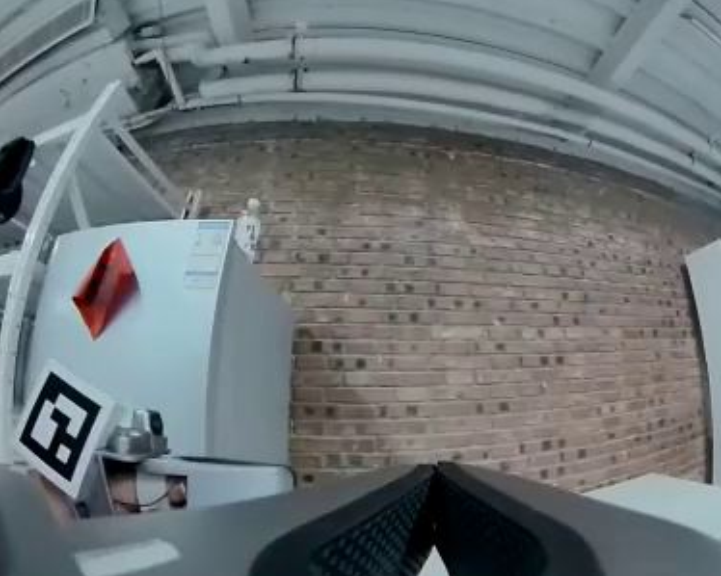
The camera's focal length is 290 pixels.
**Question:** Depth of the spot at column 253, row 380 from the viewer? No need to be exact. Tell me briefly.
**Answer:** Close to 64 cm.

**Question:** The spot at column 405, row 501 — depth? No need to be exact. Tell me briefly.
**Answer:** About 8 cm from the camera.

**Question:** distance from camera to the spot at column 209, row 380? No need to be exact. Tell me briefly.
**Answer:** Estimated at 45 cm.

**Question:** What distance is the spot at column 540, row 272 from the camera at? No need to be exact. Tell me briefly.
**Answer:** 111 cm from the camera.

